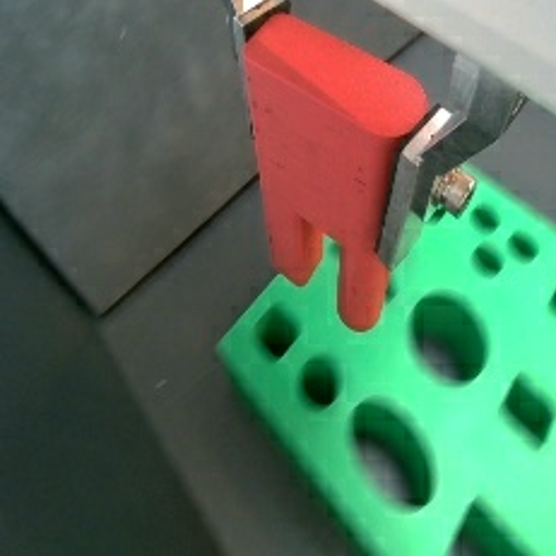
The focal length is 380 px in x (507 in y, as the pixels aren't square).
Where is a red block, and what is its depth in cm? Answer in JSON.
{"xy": [326, 145], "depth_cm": 12.5}
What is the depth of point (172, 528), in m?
0.20
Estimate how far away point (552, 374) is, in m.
0.24
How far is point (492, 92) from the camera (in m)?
0.09
